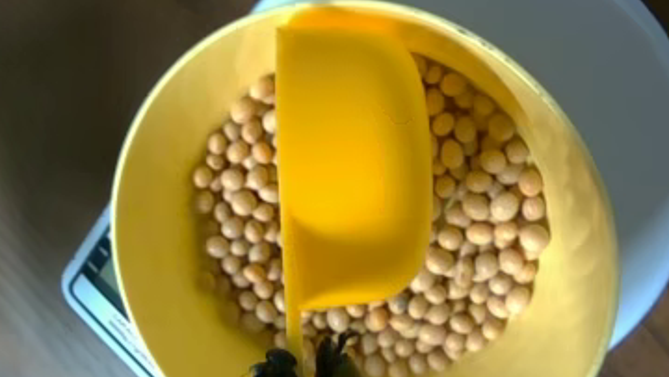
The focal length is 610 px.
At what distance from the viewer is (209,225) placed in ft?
0.580

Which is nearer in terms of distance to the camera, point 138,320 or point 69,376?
point 138,320

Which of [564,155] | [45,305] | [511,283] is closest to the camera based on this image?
[564,155]

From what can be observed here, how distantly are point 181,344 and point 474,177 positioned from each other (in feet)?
0.296

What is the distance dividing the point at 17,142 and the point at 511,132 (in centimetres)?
20.9

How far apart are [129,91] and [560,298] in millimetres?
174

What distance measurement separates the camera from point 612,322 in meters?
0.132

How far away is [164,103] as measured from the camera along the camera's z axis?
148 mm

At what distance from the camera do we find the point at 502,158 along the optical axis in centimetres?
15.7

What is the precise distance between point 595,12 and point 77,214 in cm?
21.0

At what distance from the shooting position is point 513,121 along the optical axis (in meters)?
0.154

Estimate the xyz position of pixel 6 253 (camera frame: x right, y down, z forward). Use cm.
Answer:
(-15.3, 3.0, 27.0)

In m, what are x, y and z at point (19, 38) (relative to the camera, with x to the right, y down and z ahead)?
(-0.132, -0.063, 0.243)

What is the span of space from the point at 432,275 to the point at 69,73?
0.169 meters

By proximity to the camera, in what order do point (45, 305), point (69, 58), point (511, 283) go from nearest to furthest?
point (511, 283) < point (69, 58) < point (45, 305)

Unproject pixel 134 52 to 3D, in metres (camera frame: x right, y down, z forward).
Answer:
(-0.078, -0.053, 0.231)

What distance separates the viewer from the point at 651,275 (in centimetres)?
16.6

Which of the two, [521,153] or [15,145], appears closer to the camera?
[521,153]

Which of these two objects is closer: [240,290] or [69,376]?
[240,290]

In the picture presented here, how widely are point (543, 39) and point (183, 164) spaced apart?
0.101m

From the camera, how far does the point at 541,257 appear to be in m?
0.161

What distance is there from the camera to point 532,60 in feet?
0.526

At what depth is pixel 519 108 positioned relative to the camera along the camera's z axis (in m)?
0.149
